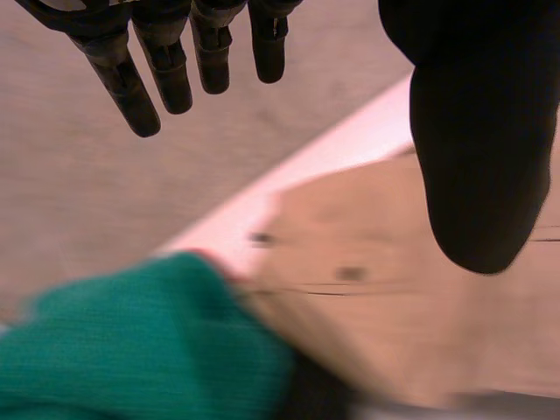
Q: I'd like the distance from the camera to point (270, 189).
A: 65.7 cm
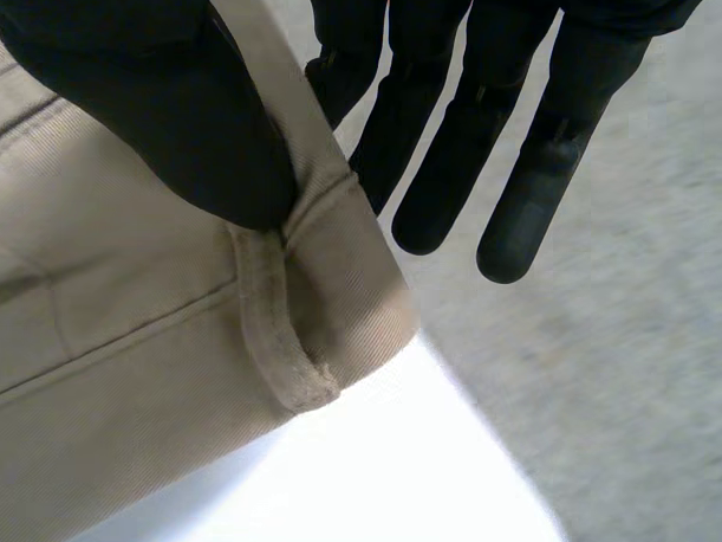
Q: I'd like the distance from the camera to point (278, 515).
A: 32.1 cm
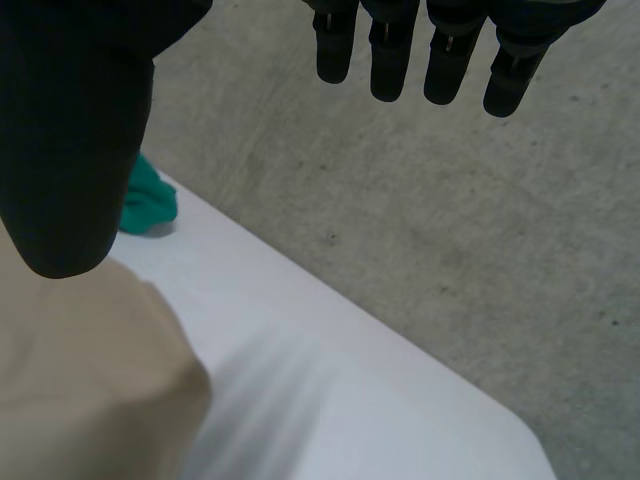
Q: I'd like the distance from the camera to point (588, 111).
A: 56.2 cm
